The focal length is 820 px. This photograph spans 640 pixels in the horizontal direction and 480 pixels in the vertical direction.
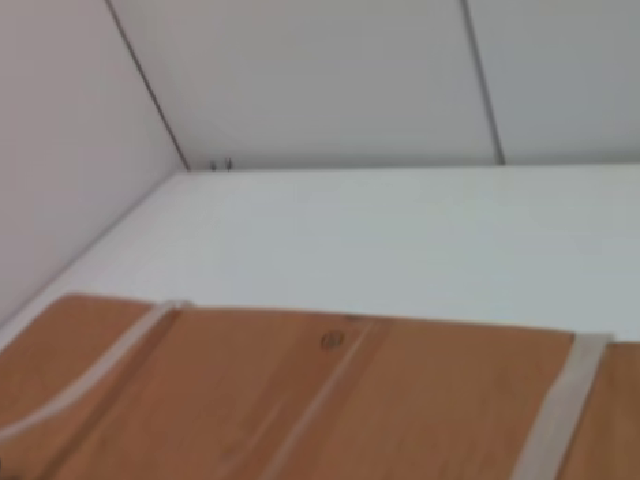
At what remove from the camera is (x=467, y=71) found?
72.7 centimetres

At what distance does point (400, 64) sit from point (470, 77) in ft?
0.231

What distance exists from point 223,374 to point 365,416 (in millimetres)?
139

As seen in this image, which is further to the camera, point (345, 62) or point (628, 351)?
point (345, 62)

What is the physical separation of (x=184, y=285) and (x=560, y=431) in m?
0.432

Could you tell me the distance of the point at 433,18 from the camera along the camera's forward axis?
71.3 centimetres

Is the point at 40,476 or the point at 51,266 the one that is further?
the point at 51,266

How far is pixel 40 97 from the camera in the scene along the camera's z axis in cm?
87.4

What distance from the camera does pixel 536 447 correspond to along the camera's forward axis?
0.435 metres

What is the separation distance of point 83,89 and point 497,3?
47.1cm

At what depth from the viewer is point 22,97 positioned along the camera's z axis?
85.8 centimetres

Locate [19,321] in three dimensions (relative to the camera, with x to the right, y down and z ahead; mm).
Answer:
(-302, 82, 849)

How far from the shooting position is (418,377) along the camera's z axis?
1.713 ft

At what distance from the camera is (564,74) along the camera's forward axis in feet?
2.214

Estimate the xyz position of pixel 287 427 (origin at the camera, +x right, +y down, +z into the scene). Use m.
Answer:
(-0.021, 0.119, 0.523)

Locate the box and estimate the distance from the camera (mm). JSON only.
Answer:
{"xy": [313, 447], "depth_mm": 497}

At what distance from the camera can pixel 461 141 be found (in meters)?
0.778
